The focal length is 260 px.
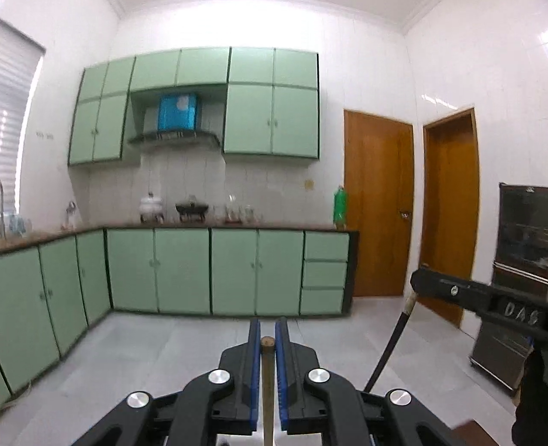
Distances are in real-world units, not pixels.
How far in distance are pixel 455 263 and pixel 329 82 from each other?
2.262 metres

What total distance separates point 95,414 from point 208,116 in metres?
2.568

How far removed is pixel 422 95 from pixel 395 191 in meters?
1.278

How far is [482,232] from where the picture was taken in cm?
172.6

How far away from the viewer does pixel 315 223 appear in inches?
103.33

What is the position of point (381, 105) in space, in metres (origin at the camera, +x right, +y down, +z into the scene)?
(1.209, -1.361, 2.606)

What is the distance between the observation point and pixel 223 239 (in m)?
2.018

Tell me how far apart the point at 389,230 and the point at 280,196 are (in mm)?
1252

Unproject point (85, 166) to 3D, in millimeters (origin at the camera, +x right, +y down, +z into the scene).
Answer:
(-1897, -648, 2139)

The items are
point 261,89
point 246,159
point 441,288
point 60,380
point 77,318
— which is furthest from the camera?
point 246,159

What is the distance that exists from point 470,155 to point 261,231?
82.45 inches

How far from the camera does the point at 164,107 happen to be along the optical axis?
2.131 metres

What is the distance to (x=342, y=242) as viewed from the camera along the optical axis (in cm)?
209.8

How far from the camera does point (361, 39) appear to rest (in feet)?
8.279

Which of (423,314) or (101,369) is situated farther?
(423,314)

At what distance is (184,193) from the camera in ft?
8.144

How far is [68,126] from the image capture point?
1853mm

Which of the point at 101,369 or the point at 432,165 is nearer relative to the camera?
the point at 101,369

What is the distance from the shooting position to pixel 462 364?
50.86 inches

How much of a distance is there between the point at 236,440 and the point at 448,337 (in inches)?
86.02

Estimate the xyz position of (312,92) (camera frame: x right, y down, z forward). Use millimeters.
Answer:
(336, -1144, 2087)

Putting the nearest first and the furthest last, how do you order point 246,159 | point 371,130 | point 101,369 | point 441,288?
1. point 441,288
2. point 101,369
3. point 246,159
4. point 371,130

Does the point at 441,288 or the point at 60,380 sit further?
the point at 60,380
